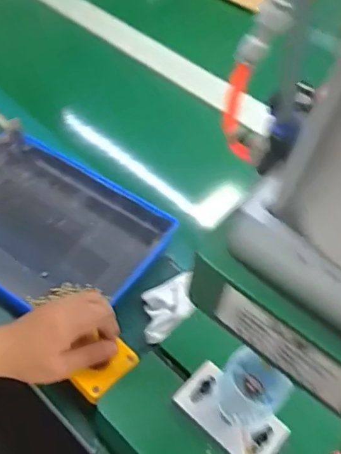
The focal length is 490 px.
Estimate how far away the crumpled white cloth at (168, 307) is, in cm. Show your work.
Opposite edges: (191, 271), (148, 343)
Real size ≈ 10.8 cm
Size in pixels = √((191 - 148)² + (343 - 271)²) = 84 px
Depth = focal length × real size / size in pixels = 490 × 10.8 / 84 = 63.0 cm
